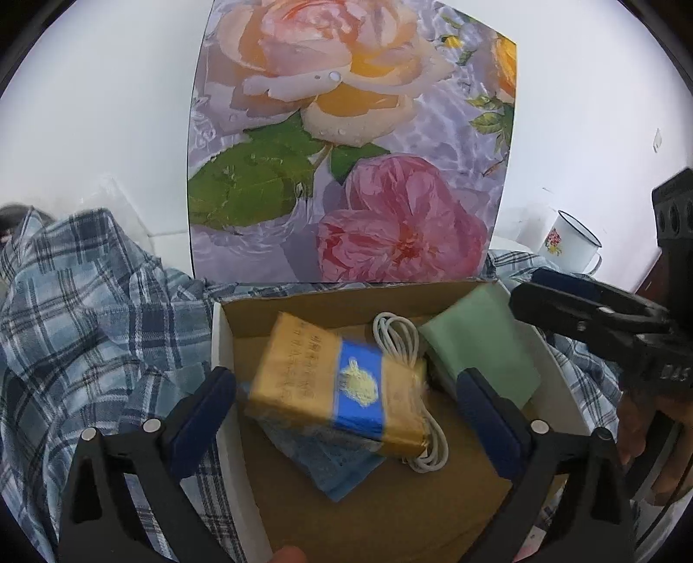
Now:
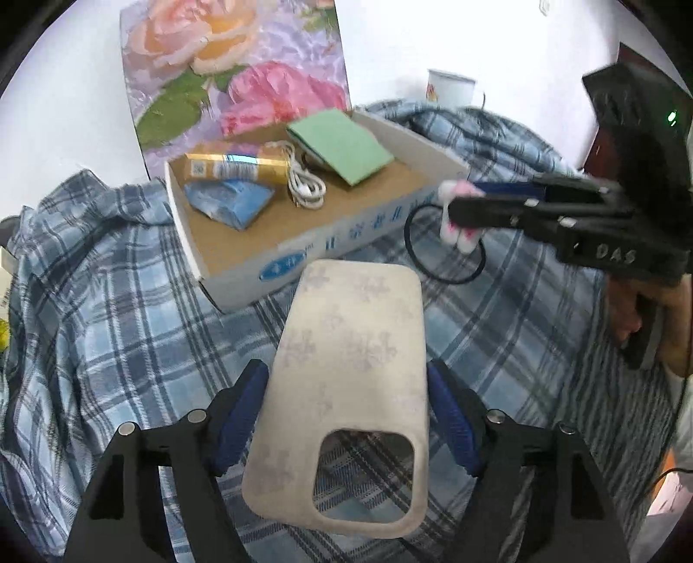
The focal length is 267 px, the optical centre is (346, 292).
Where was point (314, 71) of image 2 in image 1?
[466, 197]
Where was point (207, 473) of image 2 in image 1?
on the gripper
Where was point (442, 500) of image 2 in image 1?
out of view
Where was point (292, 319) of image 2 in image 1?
out of view
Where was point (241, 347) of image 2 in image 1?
out of view
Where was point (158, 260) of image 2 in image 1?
hidden
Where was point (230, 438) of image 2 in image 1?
on the gripper
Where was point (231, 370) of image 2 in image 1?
out of view
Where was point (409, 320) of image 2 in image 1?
out of view
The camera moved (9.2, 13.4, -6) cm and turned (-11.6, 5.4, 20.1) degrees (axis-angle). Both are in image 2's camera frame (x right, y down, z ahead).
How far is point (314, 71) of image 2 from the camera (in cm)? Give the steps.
Same point in image 1: (466, 197)
Lens distortion: too large to triangulate
Estimated depth: about 26.9 cm
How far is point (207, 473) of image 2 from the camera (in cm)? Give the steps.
Same point in image 1: it moves with the camera, so can't triangulate
Estimated depth: about 5.0 cm
